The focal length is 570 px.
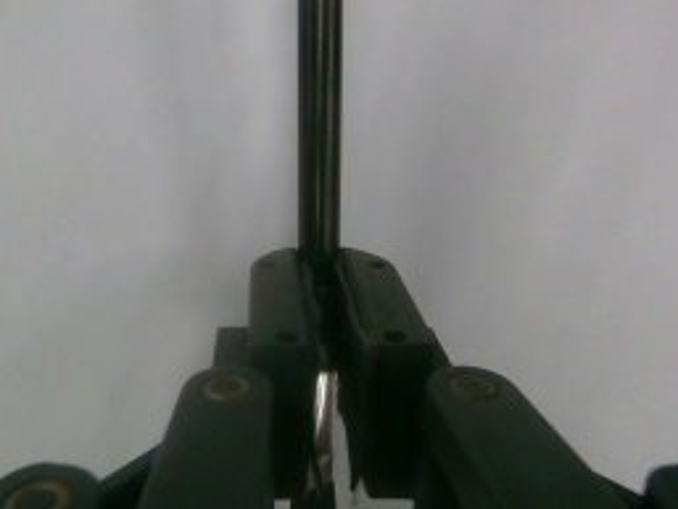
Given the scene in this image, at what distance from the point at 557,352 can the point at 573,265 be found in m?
0.022

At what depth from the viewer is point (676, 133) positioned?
160mm

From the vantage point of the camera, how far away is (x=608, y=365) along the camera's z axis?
0.154 meters

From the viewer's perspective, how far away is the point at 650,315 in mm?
157

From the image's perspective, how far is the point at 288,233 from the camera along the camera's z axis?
5.13 inches

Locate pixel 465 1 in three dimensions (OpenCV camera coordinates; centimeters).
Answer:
(3.0, -6.1, 14.3)

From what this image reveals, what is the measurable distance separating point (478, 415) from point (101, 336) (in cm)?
8.5

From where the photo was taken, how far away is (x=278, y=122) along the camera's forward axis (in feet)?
0.426

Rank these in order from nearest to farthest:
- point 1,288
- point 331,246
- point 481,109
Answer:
point 331,246 → point 1,288 → point 481,109

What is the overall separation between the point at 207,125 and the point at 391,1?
0.175 feet

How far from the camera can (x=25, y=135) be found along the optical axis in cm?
11.4

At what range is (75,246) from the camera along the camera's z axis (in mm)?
117

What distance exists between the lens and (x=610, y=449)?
0.154 metres

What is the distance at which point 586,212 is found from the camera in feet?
0.500

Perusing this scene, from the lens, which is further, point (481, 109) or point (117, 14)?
point (481, 109)

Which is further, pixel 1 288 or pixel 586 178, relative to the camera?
pixel 586 178

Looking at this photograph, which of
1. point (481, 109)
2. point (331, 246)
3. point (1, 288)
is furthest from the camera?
point (481, 109)

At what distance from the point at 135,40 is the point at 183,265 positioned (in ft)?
0.165

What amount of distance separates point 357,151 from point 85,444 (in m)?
0.089

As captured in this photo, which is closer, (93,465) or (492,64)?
(93,465)

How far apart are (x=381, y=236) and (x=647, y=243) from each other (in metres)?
0.072

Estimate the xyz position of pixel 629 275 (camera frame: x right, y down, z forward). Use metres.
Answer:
(0.073, 0.005, 0.156)

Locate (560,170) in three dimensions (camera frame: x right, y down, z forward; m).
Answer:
(0.054, -0.021, 0.150)
